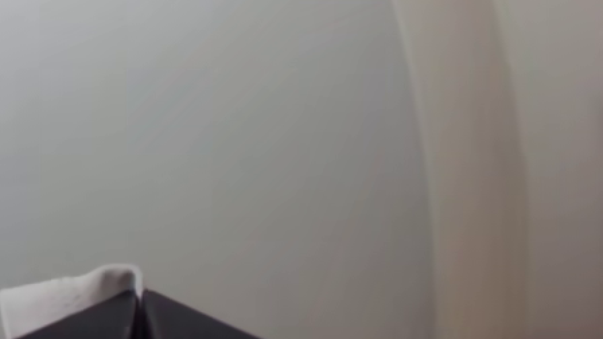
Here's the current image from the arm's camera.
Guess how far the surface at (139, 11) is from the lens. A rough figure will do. Roughly 22 inches.
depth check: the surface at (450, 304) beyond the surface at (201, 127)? Yes.
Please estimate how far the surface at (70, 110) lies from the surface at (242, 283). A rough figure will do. Roughly 14 inches.
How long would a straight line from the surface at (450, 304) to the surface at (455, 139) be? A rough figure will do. Roughly 17 inches.
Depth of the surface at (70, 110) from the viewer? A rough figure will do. Roughly 19 inches.
